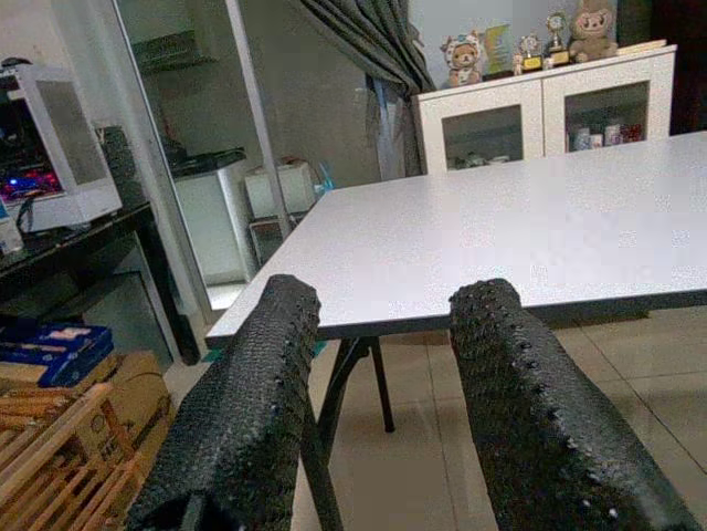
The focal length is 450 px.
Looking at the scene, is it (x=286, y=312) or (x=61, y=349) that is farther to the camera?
(x=61, y=349)

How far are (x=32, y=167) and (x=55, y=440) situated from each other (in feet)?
2.631

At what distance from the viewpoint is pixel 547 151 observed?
124.0cm

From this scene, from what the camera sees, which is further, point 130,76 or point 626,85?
point 130,76

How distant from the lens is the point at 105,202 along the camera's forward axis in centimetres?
123.3

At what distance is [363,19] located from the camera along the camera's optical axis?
137.5 centimetres

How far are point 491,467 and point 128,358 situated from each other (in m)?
1.265

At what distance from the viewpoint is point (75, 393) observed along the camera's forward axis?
0.793 meters

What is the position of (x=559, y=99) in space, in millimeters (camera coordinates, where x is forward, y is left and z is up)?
(1195, -565, 437)

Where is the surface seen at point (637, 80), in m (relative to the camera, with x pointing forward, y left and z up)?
(1.162, -0.757, 0.475)

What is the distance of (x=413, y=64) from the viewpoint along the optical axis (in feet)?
4.684

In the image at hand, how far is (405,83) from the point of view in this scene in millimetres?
1452

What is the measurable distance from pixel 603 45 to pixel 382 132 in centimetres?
72.0

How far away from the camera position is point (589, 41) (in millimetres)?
1330

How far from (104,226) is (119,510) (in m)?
0.707

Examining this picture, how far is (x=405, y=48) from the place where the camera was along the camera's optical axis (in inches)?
55.35

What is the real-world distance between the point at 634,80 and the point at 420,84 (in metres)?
0.609

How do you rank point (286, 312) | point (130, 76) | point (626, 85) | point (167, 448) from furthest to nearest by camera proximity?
point (130, 76) → point (626, 85) → point (286, 312) → point (167, 448)

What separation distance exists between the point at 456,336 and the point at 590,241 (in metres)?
0.471

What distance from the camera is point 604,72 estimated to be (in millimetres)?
1165

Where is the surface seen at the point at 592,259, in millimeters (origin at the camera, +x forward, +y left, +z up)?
(460, -252, 2)

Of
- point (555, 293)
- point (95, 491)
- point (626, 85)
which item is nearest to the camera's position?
point (555, 293)

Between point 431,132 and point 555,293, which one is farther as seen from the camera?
point 431,132
